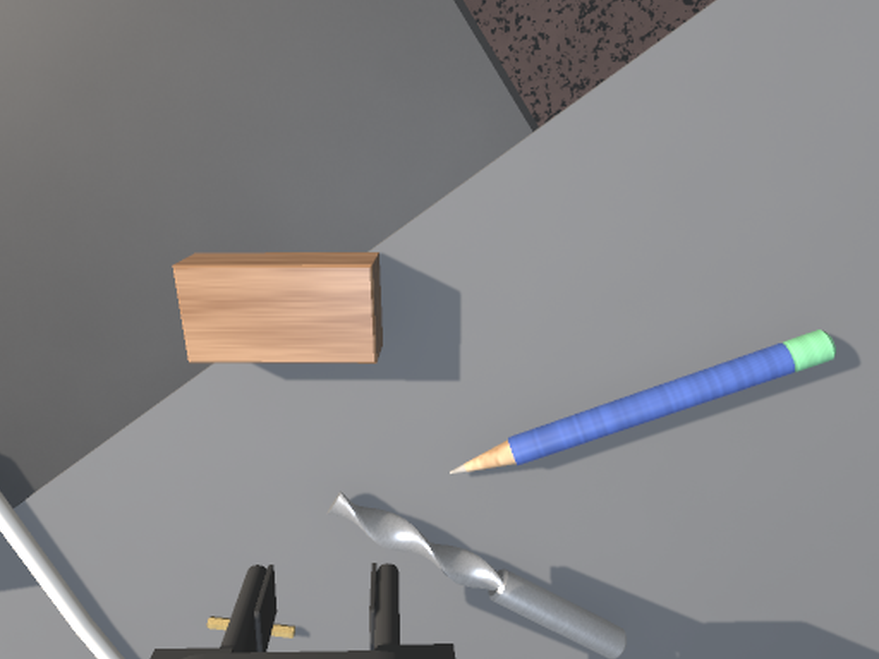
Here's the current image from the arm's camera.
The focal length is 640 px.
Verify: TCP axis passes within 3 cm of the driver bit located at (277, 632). no
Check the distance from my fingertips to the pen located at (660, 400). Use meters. Straight-line range from the fingertips to the pen located at (660, 400): 0.103 m.
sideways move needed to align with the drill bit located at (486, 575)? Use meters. Laterally, the drill bit located at (486, 575) lies away from the gripper tips by 0.047 m right.
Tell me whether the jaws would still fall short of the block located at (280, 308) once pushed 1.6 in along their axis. no
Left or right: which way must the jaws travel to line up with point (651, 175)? To reach point (651, 175), the hand has to go right.
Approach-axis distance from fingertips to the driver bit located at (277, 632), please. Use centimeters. In the pointing direction, the distance still to close between the jaws and the driver bit located at (277, 632) is 4.1 cm.
